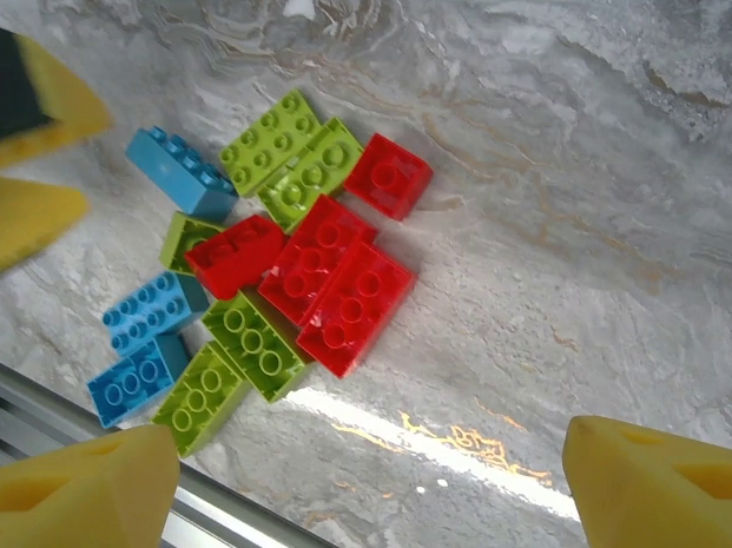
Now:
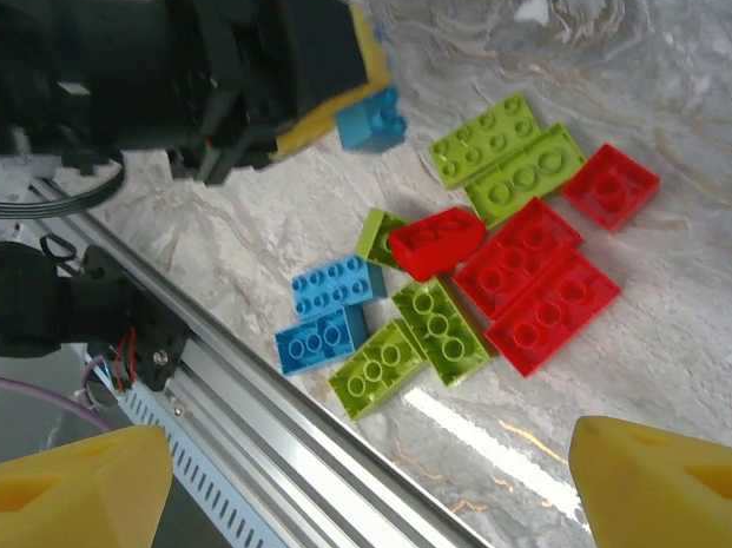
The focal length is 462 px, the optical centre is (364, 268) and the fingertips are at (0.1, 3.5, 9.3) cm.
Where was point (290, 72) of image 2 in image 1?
out of view
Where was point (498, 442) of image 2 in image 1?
[334, 445]
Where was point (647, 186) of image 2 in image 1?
[420, 171]
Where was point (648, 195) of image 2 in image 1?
[422, 179]
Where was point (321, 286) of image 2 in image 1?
[135, 315]
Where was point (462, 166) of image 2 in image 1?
[253, 171]
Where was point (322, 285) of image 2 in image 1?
[136, 313]
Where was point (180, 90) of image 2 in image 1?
out of view
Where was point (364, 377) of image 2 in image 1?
[189, 409]
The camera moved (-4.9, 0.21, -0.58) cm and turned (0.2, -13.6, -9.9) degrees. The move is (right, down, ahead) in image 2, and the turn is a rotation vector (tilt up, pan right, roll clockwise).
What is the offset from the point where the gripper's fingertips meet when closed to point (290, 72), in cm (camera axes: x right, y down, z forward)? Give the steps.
Same point in image 1: out of view, so can't triangulate
Depth by eye ≈ 17.4 cm
Right of the camera = (x - centre x) * depth / focal length = (290 - 364) * 17.4 / 462 = -2.8 cm
Down from the camera = (y - centre y) * depth / focal length = (72 - 268) * 17.4 / 462 = -7.4 cm
From the fingertips = (right, down, depth) - fingertips = (-2.8, -7.4, 17.4) - (0.1, 3.5, 9.3) = (-2.9, -10.9, 8.1) cm
Between the fingers? no
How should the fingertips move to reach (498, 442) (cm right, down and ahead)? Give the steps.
Same point in image 1: (334, 445)
Lens distortion: small
With the camera's turn undone = (334, 445) rotated by (-0.2, 13.6, 9.9) degrees = (413, 449)
Disparity in x = 413 - 498 = -85 px
Pixels from centre = 413 - 364 = 49 px
Depth = (focal length * move right - pixels from centre * move ahead) / disparity = (462 * (-4.9) - 49 * (-0.58)) / (-85) = (-2263.8 - (-28.42)) / (-85) = -2235.38 / (-85) = 26.3 cm
Right of the camera = (x - centre x) * depth / focal length = (498 - 364) * 26.3 / 462 = 7.6 cm
Down from the camera = (y - centre y) * depth / focal length = (442 - 268) * 26.3 / 462 = 9.9 cm
From the fingertips = (right, down, depth) - fingertips = (7.6, 9.9, 26.3) - (0.1, 3.5, 9.3) = (7.5, 6.4, 17.0) cm
Between the fingers? no
